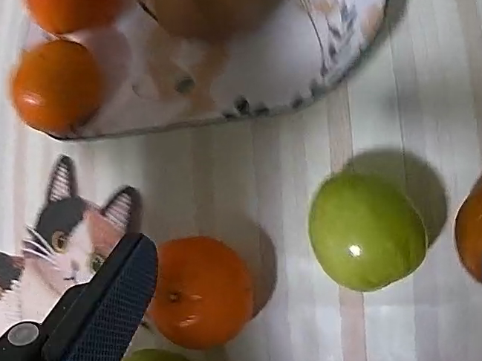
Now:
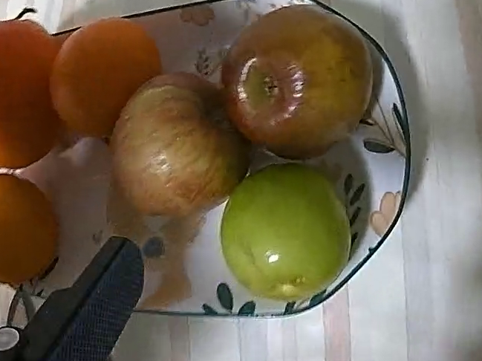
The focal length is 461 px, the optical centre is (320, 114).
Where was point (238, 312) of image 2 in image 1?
[253, 114]
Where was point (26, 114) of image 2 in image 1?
out of view
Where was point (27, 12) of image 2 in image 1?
out of view
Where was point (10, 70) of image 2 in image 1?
out of view
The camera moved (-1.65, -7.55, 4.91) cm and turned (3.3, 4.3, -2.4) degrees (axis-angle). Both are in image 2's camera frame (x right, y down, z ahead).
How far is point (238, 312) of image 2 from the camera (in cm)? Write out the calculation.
In image 1: (253, 114)
Lens distortion: too large to triangulate
Depth ≈ 18.7 cm
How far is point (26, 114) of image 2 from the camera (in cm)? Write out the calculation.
In image 1: out of view, so can't triangulate
Depth ≈ 19.8 cm
